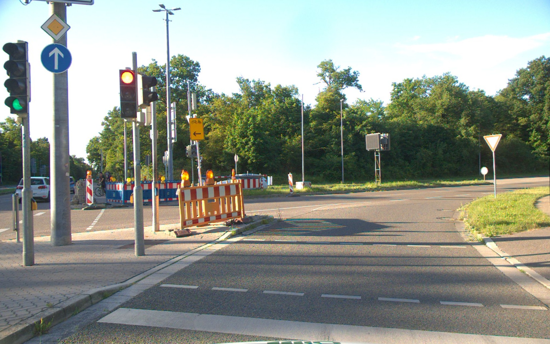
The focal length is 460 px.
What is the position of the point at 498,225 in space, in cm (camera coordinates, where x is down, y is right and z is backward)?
(130, 535, -1130)

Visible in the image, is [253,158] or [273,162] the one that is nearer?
[253,158]

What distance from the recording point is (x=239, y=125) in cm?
5544

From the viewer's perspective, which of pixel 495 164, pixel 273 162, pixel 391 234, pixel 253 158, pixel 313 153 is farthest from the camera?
pixel 495 164

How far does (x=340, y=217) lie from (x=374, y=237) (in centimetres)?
430

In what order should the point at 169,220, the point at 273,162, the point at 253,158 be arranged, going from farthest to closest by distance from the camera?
the point at 273,162 → the point at 253,158 → the point at 169,220

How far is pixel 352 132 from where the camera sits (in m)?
65.7

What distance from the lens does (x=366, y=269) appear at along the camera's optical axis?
23.7ft

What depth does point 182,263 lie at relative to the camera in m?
7.56

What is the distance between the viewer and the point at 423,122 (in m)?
77.7

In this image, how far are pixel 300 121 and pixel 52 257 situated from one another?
60.2m

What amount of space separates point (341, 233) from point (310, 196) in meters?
15.6

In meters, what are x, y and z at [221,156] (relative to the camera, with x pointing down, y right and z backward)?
(-1.56, -7.38, -59.11)

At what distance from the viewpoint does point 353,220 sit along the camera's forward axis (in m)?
13.9

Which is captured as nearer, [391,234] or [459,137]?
[391,234]

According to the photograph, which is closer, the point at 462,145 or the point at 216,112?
the point at 216,112

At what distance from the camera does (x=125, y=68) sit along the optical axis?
8.03 metres

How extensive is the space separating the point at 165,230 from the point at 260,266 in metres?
4.79

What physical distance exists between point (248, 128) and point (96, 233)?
1772 inches

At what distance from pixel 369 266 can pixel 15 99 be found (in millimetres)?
6171

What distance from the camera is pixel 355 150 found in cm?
6482

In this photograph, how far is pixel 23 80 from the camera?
7275 mm

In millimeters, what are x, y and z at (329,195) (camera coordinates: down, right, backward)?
(1481, 2966, -27289)
